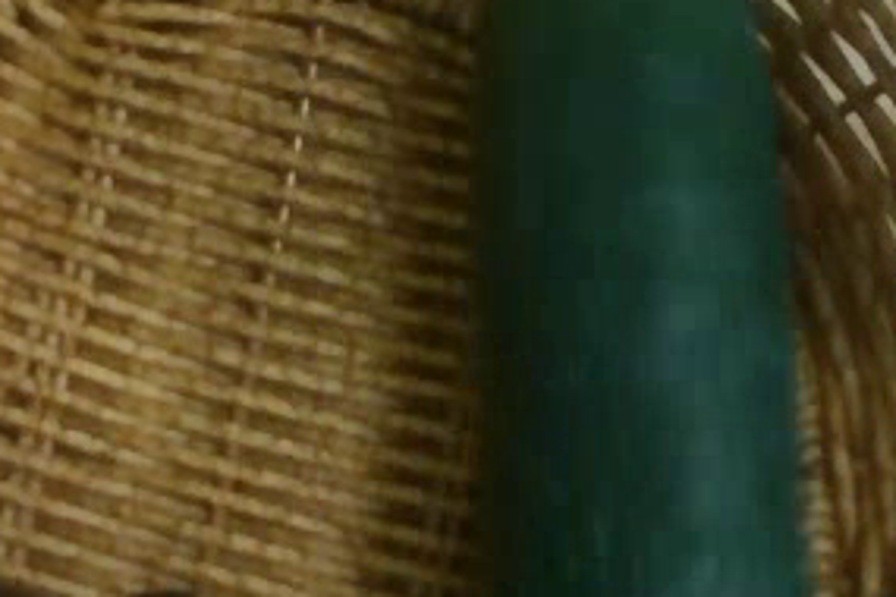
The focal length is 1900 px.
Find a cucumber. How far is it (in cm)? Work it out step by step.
Position in the image: (633, 252)
Endpoints: (489, 408), (793, 388)
Span in the image = sqrt((793 - 489)^2 + (408 - 388)^2) = 305 px
Real span: about 3.7 cm
Depth = focal length * real span / span in the image = 1900 * 3.7 / 305 = 23.0 cm
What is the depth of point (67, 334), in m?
0.278
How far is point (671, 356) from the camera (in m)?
0.231
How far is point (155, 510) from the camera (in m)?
0.272
